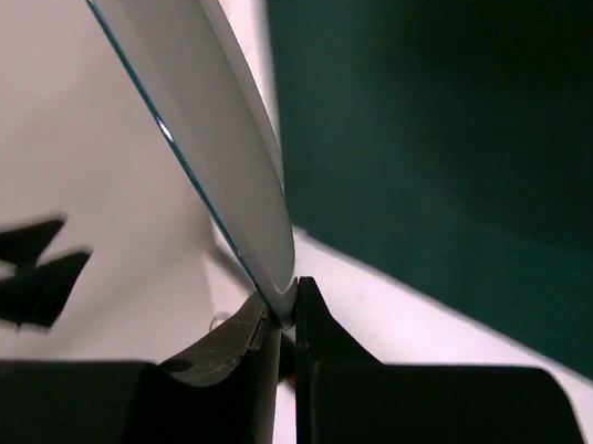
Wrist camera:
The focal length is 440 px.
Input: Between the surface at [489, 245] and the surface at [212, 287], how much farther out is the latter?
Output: 58.8 centimetres
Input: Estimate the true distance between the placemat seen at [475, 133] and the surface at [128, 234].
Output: 62.9 centimetres
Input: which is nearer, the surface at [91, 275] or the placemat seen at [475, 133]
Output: the placemat seen at [475, 133]
